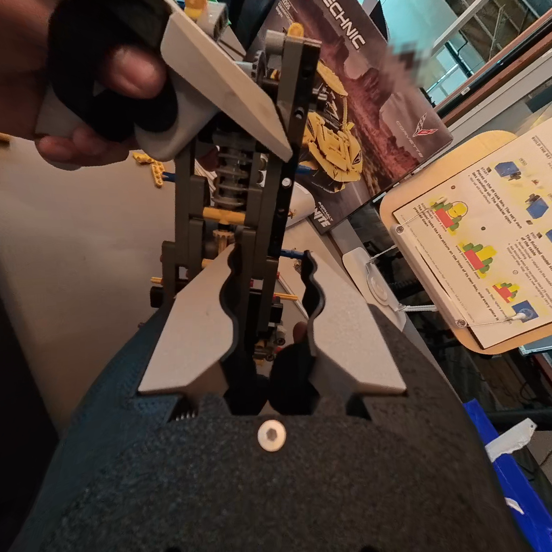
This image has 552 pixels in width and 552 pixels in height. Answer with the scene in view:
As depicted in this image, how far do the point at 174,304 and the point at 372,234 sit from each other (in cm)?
323.7

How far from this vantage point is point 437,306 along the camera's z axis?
42.5 centimetres

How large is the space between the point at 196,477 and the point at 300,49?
0.153m

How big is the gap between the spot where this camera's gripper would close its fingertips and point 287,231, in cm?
27.5

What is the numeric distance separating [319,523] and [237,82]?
0.444 ft

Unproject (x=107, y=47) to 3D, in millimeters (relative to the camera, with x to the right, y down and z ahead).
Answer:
(-64, -87, 88)

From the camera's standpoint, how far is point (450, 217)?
0.409 metres

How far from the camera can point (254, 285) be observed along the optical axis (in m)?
0.148

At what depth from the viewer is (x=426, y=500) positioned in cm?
4.1

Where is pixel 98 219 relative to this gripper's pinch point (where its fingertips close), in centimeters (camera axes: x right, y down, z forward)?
(-16.7, -3.8, 6.6)

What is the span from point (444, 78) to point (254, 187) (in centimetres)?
500.2

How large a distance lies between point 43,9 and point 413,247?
1.535 ft

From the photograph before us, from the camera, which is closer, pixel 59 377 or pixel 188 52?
pixel 188 52

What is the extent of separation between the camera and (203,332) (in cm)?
7.9

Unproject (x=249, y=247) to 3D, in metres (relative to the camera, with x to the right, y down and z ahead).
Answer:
(-0.016, -0.016, 0.134)

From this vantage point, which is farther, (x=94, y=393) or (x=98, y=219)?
(x=98, y=219)

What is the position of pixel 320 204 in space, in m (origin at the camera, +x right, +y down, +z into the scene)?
(0.094, -0.150, 0.485)

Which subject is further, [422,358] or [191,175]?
[191,175]

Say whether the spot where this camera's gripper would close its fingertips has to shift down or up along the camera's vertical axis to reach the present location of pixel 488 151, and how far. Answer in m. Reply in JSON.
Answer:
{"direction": "up", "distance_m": 0.195}

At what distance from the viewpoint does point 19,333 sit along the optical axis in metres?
0.153

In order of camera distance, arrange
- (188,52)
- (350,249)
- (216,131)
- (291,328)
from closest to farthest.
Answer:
(188,52)
(216,131)
(291,328)
(350,249)

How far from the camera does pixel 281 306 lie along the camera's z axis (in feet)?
0.508

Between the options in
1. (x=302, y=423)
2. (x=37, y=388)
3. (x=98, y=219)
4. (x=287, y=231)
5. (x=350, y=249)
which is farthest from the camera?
(x=350, y=249)

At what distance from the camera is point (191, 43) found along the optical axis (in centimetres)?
8.6

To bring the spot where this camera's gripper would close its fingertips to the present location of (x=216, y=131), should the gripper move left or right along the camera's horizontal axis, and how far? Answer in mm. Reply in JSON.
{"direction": "left", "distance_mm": 29}

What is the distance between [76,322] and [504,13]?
496.9cm

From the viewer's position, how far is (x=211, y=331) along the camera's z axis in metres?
0.079
